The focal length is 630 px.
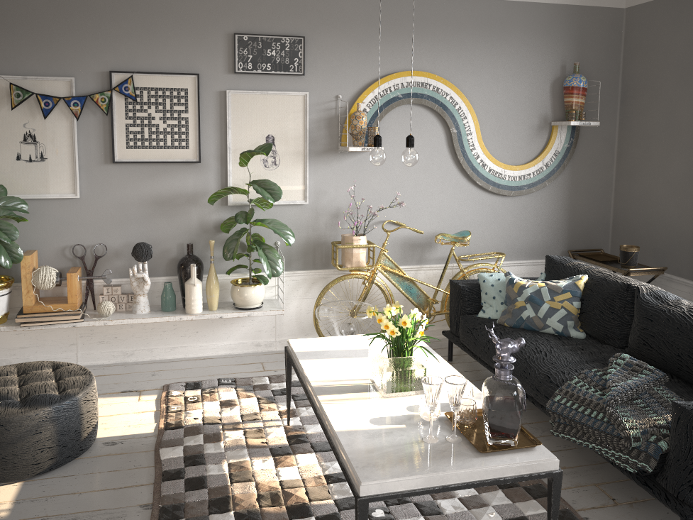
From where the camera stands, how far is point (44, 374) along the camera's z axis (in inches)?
130

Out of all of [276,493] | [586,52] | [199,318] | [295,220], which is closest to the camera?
[276,493]

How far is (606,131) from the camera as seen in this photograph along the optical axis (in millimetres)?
5089

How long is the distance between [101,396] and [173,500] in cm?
135

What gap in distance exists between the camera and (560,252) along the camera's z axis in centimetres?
520

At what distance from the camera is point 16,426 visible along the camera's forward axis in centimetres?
288

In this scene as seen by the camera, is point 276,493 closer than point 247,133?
Yes

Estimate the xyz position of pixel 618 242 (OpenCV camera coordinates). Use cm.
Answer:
(224, -15, 520)

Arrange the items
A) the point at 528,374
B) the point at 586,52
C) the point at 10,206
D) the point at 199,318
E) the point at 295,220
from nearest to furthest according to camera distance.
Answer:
the point at 528,374
the point at 10,206
the point at 199,318
the point at 295,220
the point at 586,52

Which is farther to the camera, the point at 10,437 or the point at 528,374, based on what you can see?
the point at 528,374

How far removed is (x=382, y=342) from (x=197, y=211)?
6.83 feet

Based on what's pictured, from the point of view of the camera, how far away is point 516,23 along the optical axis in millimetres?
4715

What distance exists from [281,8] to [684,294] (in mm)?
3508

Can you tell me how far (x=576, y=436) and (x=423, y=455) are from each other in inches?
41.1

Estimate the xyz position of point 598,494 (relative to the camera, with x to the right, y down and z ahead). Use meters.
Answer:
(1.14, 1.05, 2.94)

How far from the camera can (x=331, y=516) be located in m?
2.70

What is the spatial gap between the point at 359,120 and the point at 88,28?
189 cm

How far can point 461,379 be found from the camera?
2320 millimetres

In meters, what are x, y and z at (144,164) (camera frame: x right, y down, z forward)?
(-1.38, -0.65, 4.24)

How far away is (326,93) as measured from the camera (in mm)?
4451

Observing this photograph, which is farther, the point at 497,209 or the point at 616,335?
the point at 497,209

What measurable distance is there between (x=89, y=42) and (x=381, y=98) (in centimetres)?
202

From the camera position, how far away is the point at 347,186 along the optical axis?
4.63m
